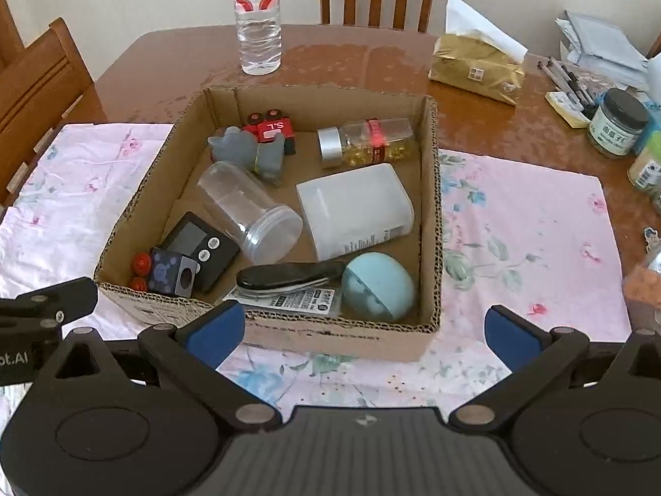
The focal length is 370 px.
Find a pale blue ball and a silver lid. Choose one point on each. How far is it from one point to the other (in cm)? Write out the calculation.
Pale blue ball: pixel (377, 286), depth: about 27.6 cm
Silver lid: pixel (329, 137), depth: about 34.4 cm
Difference across the image: about 13.4 cm
Depth difference = 34.4 - 27.6 = 6.8 cm
Straight-line distance = sqrt(difference across the image^2 + depth difference^2) = sqrt(13.4^2 + 6.8^2) = 15.0 cm
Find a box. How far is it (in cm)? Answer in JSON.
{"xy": [168, 191], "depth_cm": 32.0}
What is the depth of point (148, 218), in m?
0.291
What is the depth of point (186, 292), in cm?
27.3
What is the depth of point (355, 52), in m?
0.541
